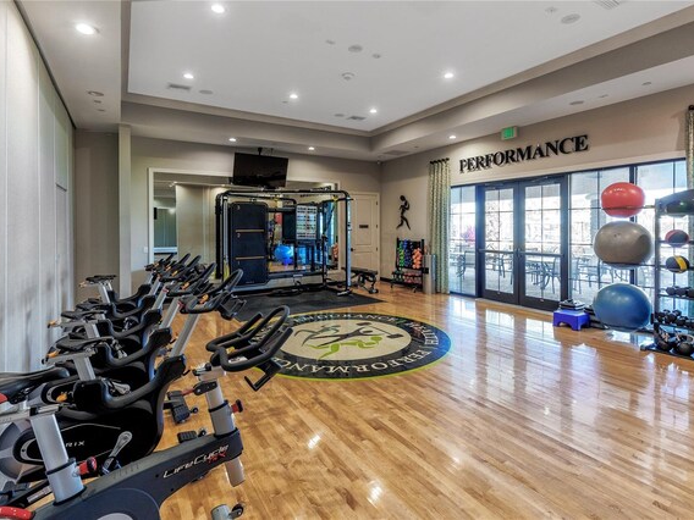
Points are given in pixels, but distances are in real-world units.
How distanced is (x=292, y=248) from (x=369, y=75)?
18.3 feet

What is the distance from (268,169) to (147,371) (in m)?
6.96

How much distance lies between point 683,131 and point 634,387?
3.55 metres

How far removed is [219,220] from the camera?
8649mm

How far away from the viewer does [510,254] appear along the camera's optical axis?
7.76m

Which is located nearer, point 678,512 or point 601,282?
point 678,512

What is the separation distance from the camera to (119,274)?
733 centimetres

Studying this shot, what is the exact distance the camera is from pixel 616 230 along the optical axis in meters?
4.99

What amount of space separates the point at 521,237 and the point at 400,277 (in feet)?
10.4

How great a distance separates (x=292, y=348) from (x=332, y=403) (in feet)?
5.40

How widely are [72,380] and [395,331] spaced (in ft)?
14.5

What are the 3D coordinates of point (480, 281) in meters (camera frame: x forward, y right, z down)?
(8.40, 2.82, 0.45)

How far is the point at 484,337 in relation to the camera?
5482 mm

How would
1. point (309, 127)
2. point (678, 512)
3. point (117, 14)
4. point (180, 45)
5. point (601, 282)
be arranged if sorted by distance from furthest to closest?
point (309, 127) > point (601, 282) > point (180, 45) > point (117, 14) > point (678, 512)

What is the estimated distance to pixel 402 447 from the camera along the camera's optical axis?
2747 millimetres

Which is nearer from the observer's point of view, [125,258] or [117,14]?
[117,14]

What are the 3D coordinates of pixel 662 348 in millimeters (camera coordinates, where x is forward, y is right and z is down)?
(4785, 3801, 1066)

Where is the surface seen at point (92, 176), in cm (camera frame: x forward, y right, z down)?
(717, -457, -150)

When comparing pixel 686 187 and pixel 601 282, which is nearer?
pixel 686 187

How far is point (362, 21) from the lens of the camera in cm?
422

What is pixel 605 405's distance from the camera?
337 centimetres

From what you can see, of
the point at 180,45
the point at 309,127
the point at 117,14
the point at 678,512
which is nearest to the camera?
the point at 678,512

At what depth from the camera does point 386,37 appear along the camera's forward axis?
4.58m
